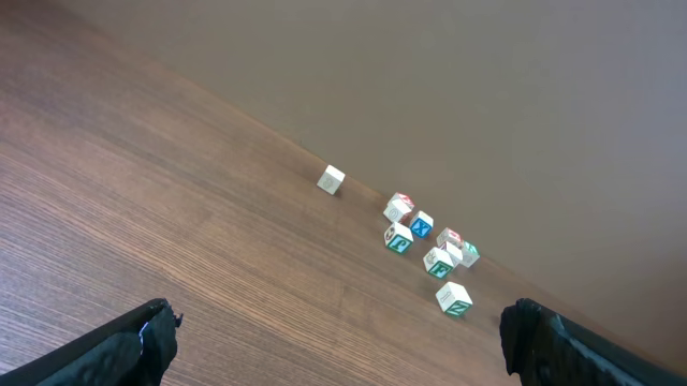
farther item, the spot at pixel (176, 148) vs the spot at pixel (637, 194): spot at pixel (637, 194)
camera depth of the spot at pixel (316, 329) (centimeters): 32
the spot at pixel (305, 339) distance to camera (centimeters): 31
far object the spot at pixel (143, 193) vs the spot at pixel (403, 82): spot at pixel (403, 82)
